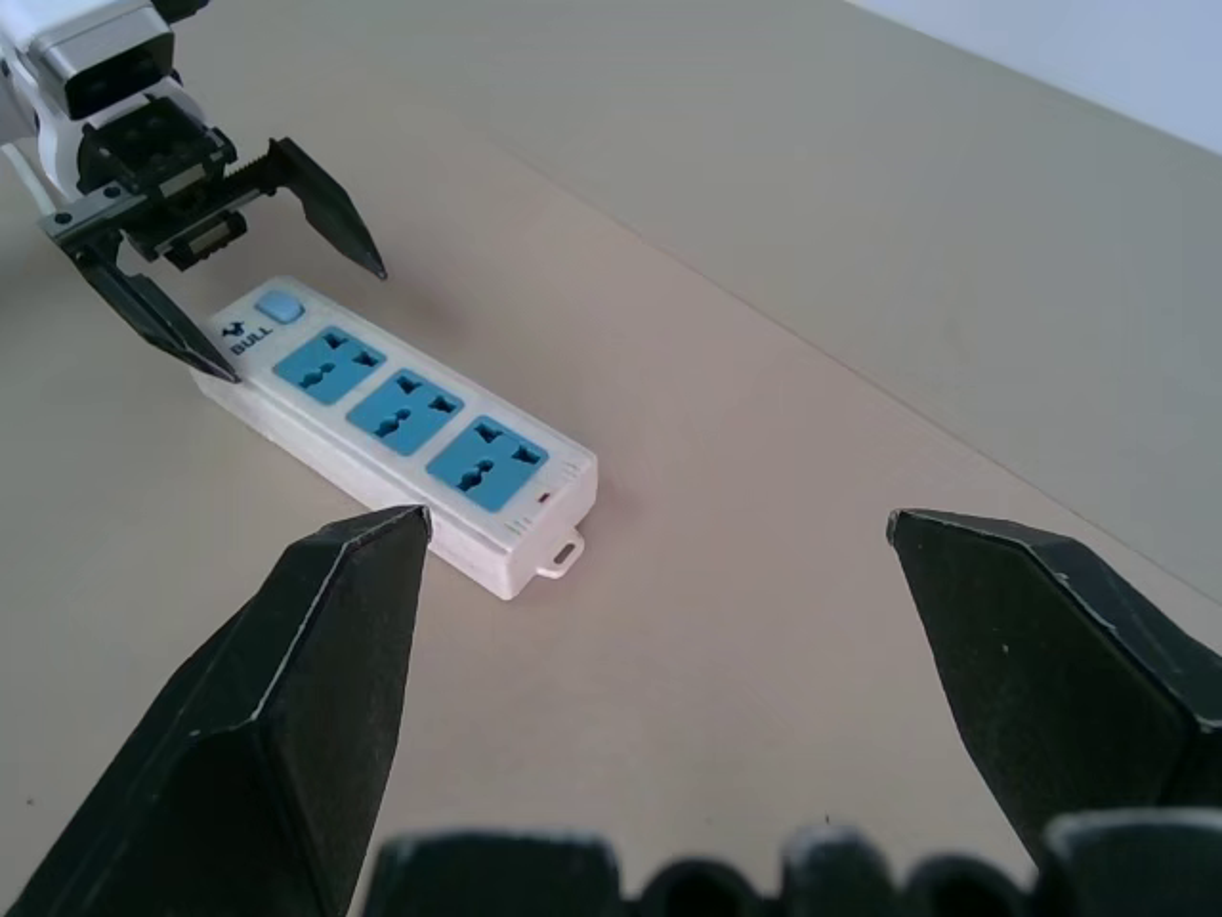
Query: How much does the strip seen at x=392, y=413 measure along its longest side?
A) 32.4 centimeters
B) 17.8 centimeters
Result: B
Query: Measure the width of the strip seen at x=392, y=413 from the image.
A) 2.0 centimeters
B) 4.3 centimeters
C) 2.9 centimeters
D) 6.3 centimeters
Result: D
